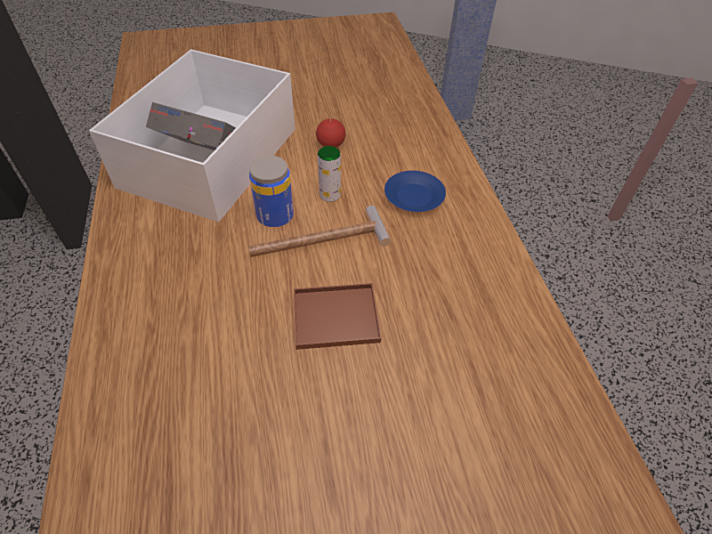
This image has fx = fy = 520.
the depth at the can at pixel (329, 173)? [millimeters]
1202 mm
Let me know the depth of the tray at pixel (335, 316). [millimeters]
1053 mm
how far the plate at pixel (415, 190) from the tray at pixel (335, 316)
[millimeters]
425 mm
Which is the far one, the jar at pixel (271, 190) or the plate at pixel (415, 190)?
the plate
